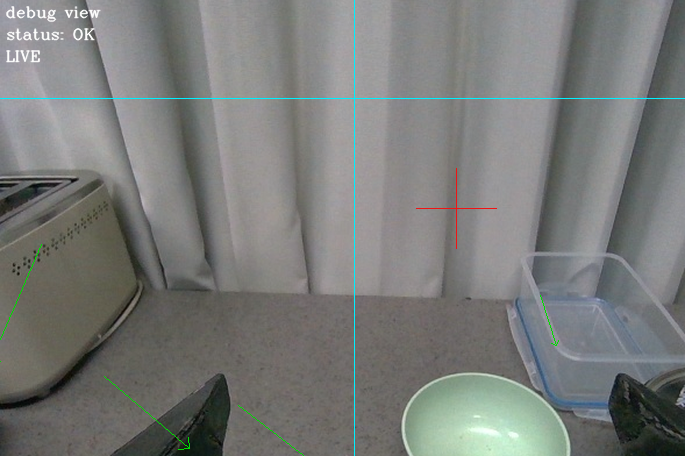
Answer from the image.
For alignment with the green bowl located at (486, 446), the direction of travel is right.
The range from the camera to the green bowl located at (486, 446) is 0.43 m.
